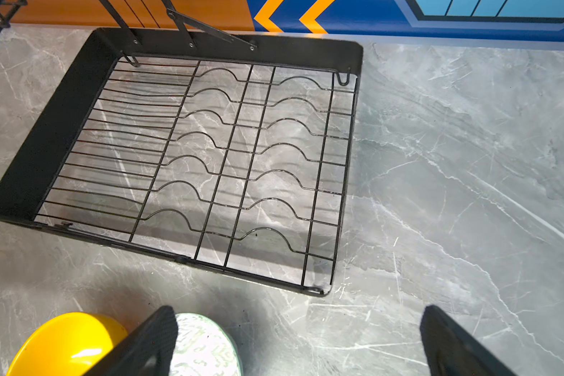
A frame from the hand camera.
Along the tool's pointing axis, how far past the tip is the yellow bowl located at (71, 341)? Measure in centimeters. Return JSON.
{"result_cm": 10.1}

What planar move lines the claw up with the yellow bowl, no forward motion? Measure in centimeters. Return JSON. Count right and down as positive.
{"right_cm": -24.7, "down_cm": 17.7}

